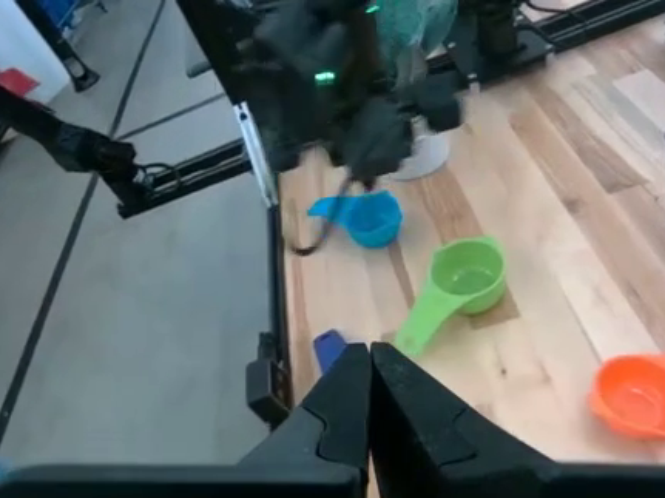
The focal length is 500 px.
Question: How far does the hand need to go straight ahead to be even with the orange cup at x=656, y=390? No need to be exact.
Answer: 22 centimetres along the approach axis.

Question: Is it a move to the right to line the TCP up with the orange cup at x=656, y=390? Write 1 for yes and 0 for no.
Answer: 1

